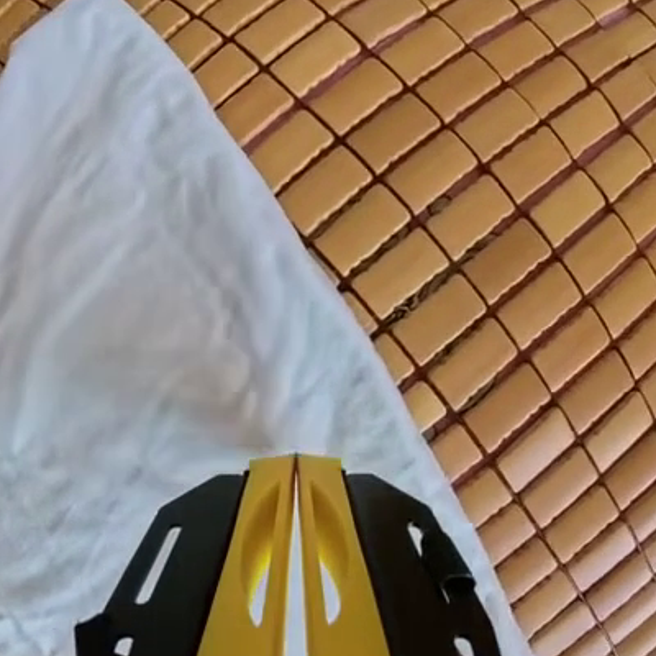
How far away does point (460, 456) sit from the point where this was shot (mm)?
Around 192 mm.
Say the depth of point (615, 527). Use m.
0.189 m.
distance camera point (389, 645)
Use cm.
It's roughly 6.0 cm from the lens.
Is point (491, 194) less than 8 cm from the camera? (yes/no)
no
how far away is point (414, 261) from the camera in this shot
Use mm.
Looks like 200 mm.
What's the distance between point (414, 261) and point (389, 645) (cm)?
It comes to 16.2 cm.
